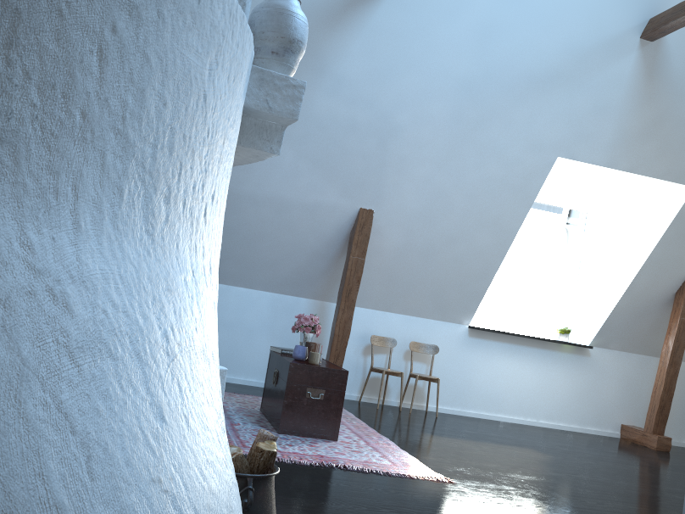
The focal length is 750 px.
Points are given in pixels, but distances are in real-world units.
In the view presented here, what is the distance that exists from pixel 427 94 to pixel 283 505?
13.2ft

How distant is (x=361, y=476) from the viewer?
169 inches

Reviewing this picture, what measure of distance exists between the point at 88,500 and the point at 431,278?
677 cm

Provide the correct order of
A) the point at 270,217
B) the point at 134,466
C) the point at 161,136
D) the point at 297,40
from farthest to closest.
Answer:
the point at 270,217 → the point at 297,40 → the point at 161,136 → the point at 134,466

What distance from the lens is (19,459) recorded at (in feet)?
3.16

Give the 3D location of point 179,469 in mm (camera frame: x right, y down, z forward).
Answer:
(-268, 348, 1234)

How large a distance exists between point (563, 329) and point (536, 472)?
3250 millimetres

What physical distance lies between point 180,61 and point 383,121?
16.7 ft

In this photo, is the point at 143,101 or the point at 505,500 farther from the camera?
the point at 505,500

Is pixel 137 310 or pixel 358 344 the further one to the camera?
pixel 358 344

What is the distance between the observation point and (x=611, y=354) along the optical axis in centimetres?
853

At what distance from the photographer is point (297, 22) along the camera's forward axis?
7.71 feet

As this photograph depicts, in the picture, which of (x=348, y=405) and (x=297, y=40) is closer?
(x=297, y=40)

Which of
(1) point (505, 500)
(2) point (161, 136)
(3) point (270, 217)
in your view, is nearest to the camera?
(2) point (161, 136)

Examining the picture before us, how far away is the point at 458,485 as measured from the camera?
4.48m

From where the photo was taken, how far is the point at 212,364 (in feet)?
5.57

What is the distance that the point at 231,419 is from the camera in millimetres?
5356

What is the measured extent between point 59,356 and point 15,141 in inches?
13.5

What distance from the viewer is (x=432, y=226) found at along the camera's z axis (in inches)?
286

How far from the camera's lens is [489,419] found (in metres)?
8.15

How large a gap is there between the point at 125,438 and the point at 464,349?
718 cm

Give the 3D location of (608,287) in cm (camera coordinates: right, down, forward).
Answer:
(289, 33, 829)

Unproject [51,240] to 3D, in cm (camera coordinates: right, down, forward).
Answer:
(-47, -3, 119)
